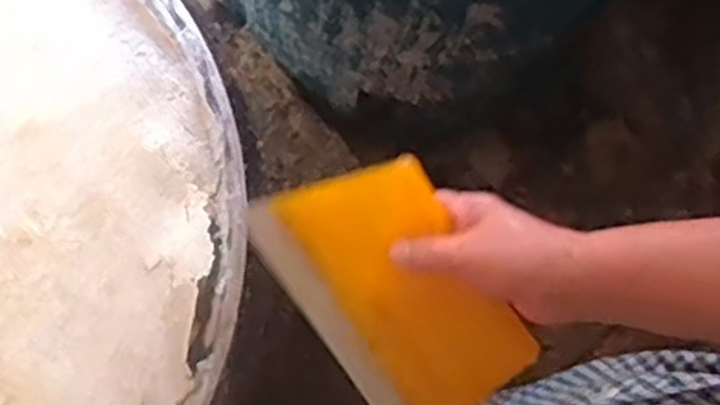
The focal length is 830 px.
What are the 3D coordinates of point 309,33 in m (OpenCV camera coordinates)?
(-0.064, -0.212, 1.033)

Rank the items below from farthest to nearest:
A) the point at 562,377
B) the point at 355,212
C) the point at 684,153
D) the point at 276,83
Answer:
the point at 684,153, the point at 276,83, the point at 562,377, the point at 355,212

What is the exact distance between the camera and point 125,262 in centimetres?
55.6

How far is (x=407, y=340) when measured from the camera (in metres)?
0.551

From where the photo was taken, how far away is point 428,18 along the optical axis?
35.90 inches

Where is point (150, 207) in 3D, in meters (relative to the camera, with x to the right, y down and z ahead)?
(-0.148, 0.004, 0.570)

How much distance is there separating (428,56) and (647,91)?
1.923ft

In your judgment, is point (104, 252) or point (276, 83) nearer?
point (104, 252)

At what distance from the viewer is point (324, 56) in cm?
107.9

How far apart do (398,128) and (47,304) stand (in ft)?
2.777

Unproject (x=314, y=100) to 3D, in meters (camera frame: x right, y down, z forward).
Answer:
(-0.069, -0.153, 1.234)

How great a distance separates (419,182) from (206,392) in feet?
0.667

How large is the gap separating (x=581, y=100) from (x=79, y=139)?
1.014 meters

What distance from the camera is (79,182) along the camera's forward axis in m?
0.569

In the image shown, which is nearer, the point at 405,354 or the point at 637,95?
the point at 405,354

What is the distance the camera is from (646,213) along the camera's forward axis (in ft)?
4.549

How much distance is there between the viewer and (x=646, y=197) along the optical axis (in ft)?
4.565

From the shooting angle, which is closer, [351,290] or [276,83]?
[351,290]

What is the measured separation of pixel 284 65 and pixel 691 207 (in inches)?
27.26

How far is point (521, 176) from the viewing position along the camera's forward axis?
1357 mm

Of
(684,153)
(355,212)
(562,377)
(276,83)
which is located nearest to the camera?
(355,212)

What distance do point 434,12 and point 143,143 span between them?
425 millimetres

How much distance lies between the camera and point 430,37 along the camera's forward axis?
3.135 ft
